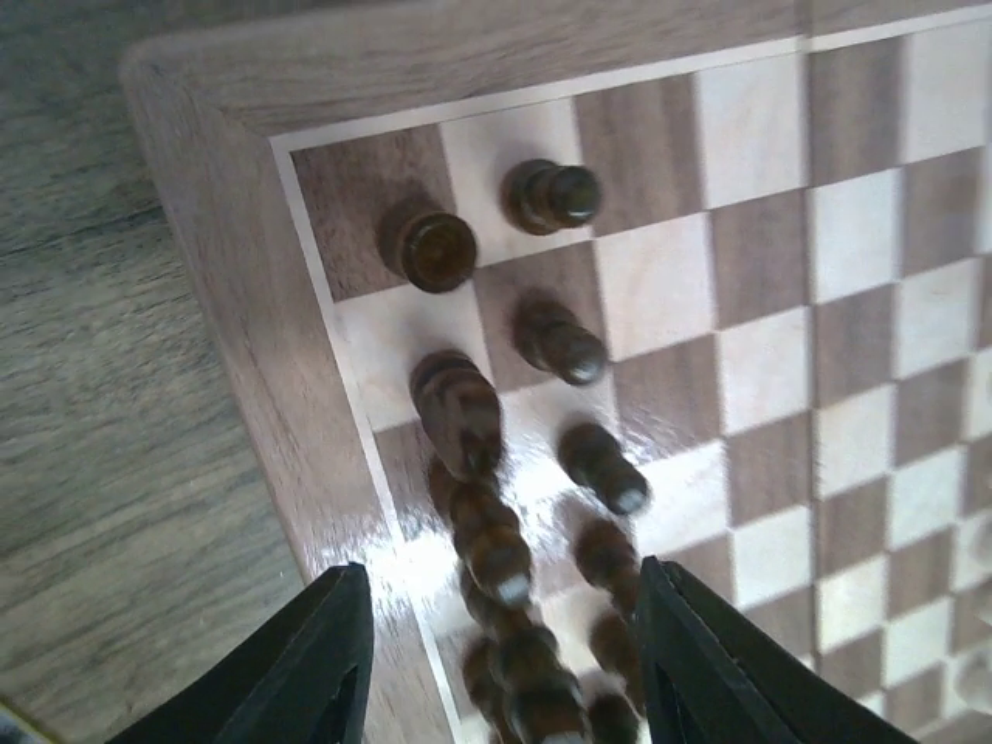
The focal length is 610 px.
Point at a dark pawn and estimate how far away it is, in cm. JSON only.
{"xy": [591, 456], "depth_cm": 14.4}
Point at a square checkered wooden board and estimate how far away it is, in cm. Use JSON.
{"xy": [780, 275], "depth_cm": 15.6}
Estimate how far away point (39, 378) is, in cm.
13.9
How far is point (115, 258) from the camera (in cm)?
13.6
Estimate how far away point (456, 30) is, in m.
0.119
